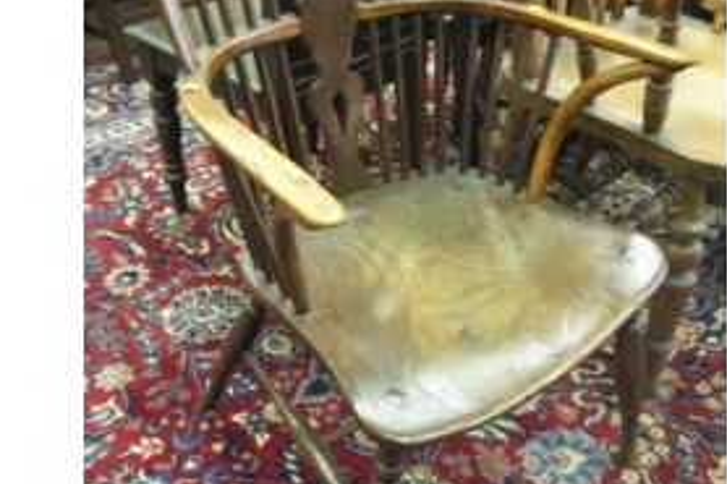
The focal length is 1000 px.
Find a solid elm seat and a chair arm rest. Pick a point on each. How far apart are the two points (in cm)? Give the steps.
Solid elm seat: pixel (461, 299), depth ≈ 106.2 cm
Chair arm rest: pixel (532, 22), depth ≈ 115.9 cm
Gap across the image ≈ 32.4 cm
Depth gap = 115.9 - 106.2 = 9.7 cm
Total distance = √(gap across the image² + depth gap²) = √(32.4² + 9.7²) = 33.8 cm
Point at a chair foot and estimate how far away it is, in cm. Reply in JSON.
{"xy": [676, 278], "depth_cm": 123.6}
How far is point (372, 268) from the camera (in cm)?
110.7
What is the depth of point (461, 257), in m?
1.123
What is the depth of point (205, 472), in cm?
131.7
